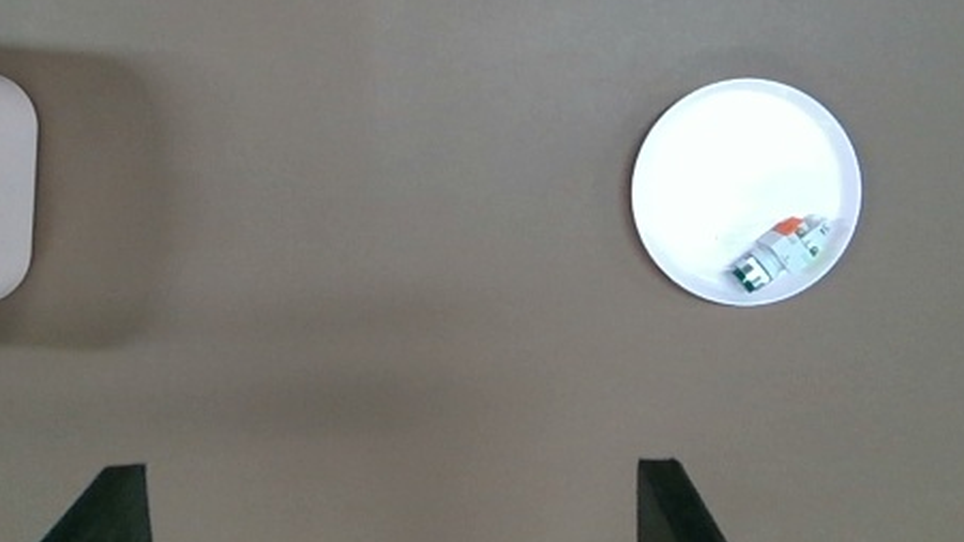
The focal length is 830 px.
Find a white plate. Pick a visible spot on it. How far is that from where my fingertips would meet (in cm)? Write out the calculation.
Where the fingertips would meet: at (393, 476), depth: about 16.4 cm
White plate: at (746, 155), depth: about 68.3 cm
Ahead = object depth - fingertip depth = 68.3 - 16.4 = 51.9 cm
Right of the fingertips: about 25.7 cm
Down from the fingertips: about -7.6 cm
Distance = sqrt(ahead^2 + right^2 + down^2) = sqrt(51.9^2 + 25.7^2 + (-7.6)^2) = 58.4 cm
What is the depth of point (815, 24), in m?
0.68
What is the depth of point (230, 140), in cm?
70.8
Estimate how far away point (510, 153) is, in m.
0.70
